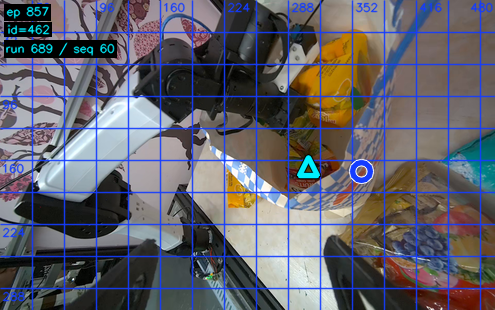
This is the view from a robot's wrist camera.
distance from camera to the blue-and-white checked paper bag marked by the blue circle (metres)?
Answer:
0.174 m
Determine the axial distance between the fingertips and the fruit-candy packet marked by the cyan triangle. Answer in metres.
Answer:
0.258 m
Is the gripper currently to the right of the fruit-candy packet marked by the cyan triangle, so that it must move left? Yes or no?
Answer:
no
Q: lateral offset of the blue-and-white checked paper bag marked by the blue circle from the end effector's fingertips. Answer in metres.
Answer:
right 0.120 m
